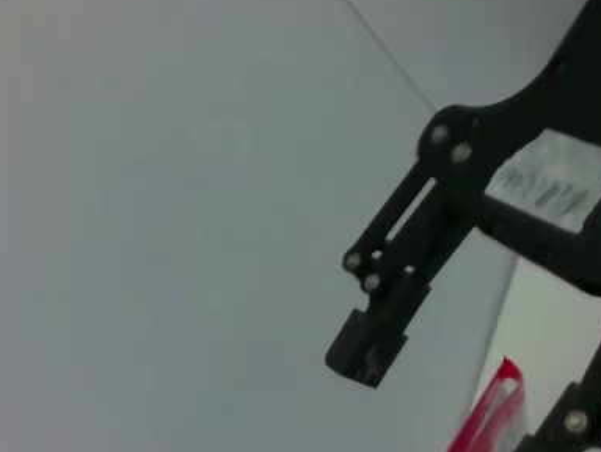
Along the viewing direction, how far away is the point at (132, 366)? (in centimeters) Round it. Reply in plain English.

Seen from the camera, the point at (132, 366) lies at a depth of 42 cm.

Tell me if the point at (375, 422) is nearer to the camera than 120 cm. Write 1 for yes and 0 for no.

1

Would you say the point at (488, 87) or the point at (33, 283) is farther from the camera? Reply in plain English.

Of the two, the point at (488, 87) and the point at (33, 283), the farther is the point at (488, 87).

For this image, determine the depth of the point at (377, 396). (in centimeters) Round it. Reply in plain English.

From where the picture was taken, the point at (377, 396) is about 54 cm away.

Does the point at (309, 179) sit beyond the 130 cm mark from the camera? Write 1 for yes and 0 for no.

0

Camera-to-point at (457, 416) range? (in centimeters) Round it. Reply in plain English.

The point at (457, 416) sits 59 cm from the camera.

